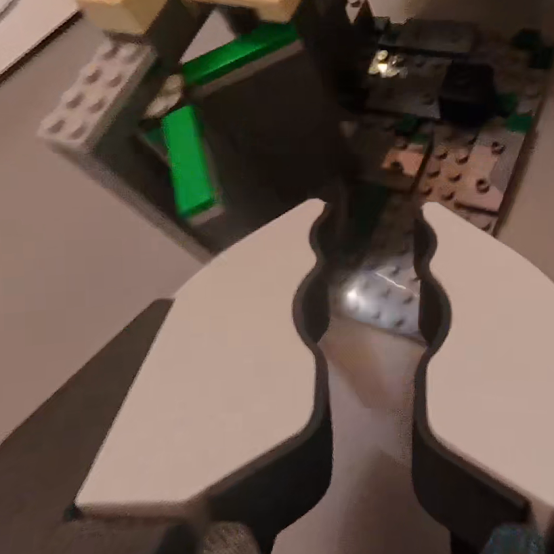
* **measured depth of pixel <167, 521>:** 66 mm.
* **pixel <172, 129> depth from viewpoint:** 143 mm.
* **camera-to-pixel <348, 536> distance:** 157 mm.
